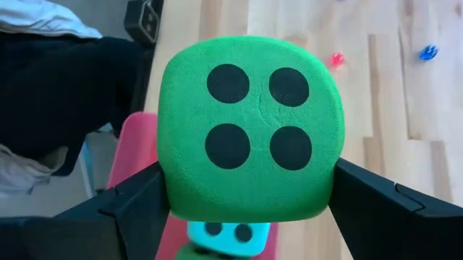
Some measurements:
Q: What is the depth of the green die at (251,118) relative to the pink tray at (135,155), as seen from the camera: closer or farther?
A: Closer
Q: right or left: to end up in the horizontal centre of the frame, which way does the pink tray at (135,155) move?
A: Right
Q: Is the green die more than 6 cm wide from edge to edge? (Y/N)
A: Y
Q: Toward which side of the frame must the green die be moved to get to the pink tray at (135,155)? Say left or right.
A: Left
